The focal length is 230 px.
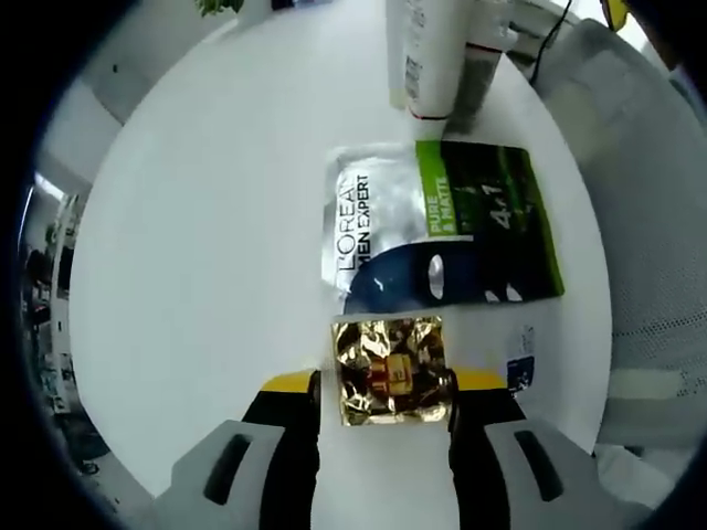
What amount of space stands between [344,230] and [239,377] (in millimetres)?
123

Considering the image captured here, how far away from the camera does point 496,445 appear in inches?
1.90

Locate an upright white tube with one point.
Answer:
(425, 55)

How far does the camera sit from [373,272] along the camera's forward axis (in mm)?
133

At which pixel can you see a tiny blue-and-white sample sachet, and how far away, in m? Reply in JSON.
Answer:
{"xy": [518, 371], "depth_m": 0.117}

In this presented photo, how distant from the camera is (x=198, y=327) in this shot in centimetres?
13.7

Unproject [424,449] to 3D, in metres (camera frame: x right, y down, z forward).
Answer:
(0.030, 0.110, 0.112)

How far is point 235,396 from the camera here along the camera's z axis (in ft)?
0.41

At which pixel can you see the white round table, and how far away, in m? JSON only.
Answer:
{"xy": [210, 244], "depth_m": 0.149}

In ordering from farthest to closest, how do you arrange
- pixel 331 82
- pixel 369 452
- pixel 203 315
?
pixel 331 82 → pixel 203 315 → pixel 369 452

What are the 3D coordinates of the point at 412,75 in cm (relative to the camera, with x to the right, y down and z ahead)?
(2.0, -10.6, 9.3)

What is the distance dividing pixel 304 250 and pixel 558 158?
0.23 meters

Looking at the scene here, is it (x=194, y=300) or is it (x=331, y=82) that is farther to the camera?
(x=331, y=82)

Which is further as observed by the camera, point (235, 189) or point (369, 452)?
point (235, 189)

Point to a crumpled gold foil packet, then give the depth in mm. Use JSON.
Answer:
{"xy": [389, 371], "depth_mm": 124}

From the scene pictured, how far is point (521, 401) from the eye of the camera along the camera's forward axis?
4.44 inches

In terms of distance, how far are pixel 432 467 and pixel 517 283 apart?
131 millimetres

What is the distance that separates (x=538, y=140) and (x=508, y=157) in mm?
56

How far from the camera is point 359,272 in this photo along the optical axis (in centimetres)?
13.4

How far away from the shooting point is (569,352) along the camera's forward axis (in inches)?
4.53

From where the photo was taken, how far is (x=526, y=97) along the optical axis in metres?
0.16
